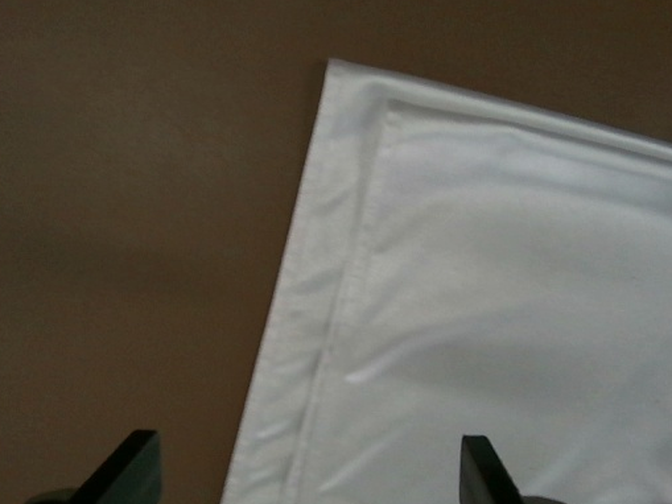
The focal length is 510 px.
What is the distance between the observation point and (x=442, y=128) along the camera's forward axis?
1.085 ft

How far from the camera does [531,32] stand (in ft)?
1.071

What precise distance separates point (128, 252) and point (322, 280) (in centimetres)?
13.1

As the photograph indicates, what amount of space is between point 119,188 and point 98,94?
0.060 metres

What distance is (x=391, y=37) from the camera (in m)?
0.327

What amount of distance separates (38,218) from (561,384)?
1.233 ft

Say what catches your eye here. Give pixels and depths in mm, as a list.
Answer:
- folded cloth (551,313): 351 mm

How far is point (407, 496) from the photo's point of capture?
14.50 inches

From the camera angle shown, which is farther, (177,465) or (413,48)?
(177,465)

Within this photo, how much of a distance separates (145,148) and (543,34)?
266mm

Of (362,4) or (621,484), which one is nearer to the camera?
(362,4)

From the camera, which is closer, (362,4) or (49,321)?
(362,4)

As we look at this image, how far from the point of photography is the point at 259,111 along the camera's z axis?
332mm

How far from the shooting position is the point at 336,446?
36.2 centimetres

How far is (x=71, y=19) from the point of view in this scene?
0.323m

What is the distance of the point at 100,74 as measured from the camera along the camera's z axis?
328 millimetres

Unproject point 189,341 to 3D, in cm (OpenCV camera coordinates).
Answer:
(-10.1, 6.1, 35.1)

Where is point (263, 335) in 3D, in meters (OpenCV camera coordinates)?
(-0.050, 0.058, 0.351)
